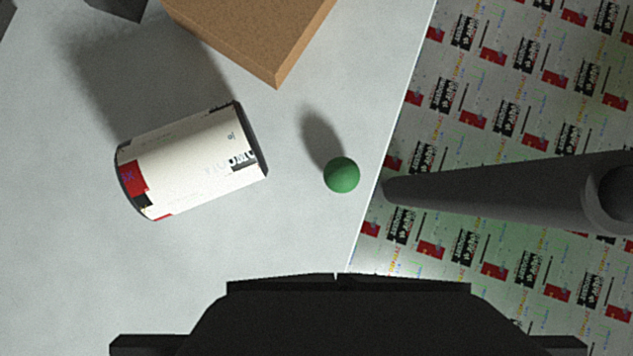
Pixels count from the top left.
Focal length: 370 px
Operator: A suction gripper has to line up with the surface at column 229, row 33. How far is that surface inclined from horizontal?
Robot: around 0°
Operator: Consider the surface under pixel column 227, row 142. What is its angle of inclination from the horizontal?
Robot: around 4°
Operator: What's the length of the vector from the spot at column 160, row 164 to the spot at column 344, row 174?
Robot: around 15.5 cm
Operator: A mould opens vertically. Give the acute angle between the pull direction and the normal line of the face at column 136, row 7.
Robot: around 90°
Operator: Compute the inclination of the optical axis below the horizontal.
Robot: around 86°
